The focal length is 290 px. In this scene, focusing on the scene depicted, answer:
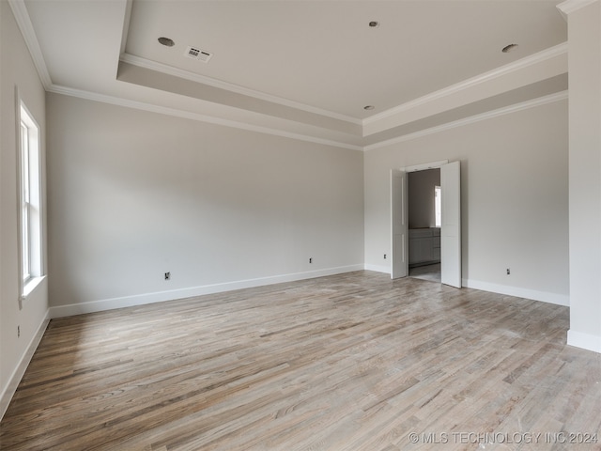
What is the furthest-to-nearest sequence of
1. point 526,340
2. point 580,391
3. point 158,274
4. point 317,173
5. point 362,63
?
point 317,173 → point 158,274 → point 362,63 → point 526,340 → point 580,391

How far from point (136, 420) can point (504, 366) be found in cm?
267

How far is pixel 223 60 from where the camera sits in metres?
3.47

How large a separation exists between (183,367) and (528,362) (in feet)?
9.25

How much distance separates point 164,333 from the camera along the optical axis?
3.10 metres

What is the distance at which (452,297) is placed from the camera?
429 centimetres

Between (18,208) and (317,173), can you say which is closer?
(18,208)

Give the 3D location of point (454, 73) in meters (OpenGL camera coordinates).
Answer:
(2.02, 1.98, -3.81)

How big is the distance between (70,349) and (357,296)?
3453 millimetres

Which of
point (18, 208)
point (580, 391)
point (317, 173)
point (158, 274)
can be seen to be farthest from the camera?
point (317, 173)

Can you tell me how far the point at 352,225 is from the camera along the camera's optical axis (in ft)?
21.1

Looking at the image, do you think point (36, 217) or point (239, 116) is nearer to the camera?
point (36, 217)

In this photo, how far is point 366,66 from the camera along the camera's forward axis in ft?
11.8

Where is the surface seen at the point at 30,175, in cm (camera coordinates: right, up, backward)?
(-288, 54, -311)

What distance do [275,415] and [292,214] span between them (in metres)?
4.00

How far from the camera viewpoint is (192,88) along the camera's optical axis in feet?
12.6

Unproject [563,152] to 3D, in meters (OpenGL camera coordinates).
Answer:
(3.48, 0.96, -3.85)

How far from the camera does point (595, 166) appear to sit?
2504 millimetres

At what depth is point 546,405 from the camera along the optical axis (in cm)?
185

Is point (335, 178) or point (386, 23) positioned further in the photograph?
point (335, 178)

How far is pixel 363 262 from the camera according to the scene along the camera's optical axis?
664cm

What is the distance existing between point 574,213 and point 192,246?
454 cm

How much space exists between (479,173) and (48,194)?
6075 millimetres
